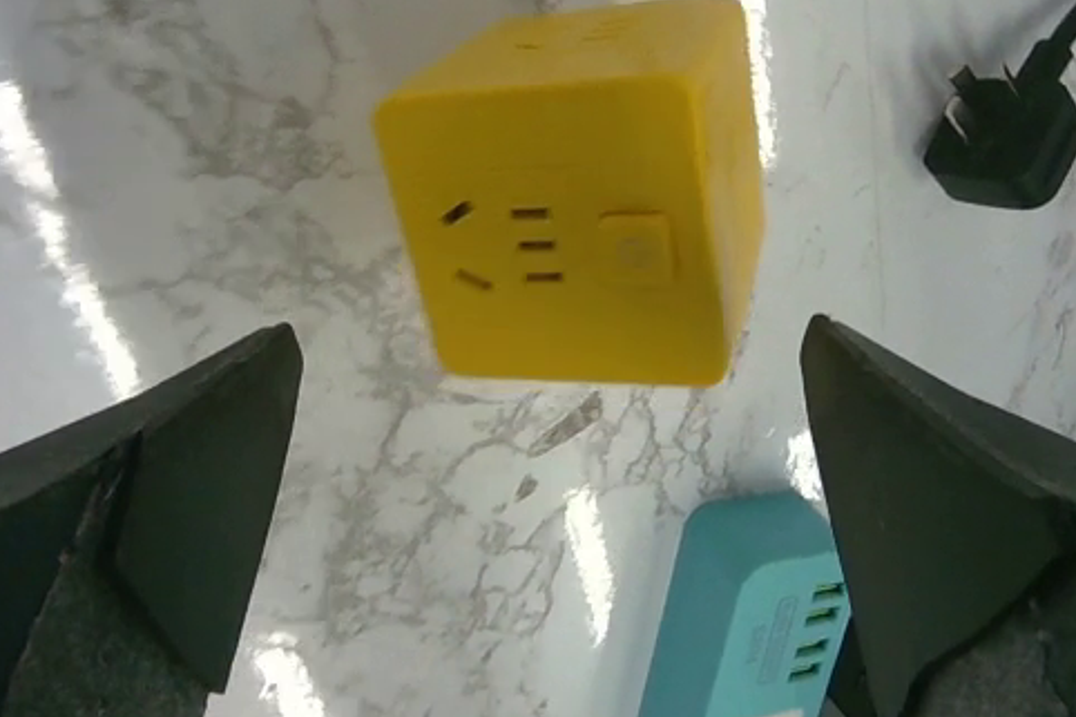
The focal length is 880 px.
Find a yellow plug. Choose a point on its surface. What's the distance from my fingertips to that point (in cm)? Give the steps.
Where the fingertips would meet: at (547, 341), depth: about 14.9 cm
Yellow plug: at (572, 159), depth: about 14.5 cm
Forward = object depth - fingertip depth = 14.5 - 14.9 = -0.4 cm
Right of the fingertips: about 0.4 cm
Down from the fingertips: about -3.0 cm
Distance = sqrt(forward^2 + right^2 + down^2) = sqrt((-0.4)^2 + 0.4^2 + (-3.0)^2) = 3.1 cm
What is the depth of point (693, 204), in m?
0.142
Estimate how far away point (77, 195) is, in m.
0.179
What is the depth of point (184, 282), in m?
0.193
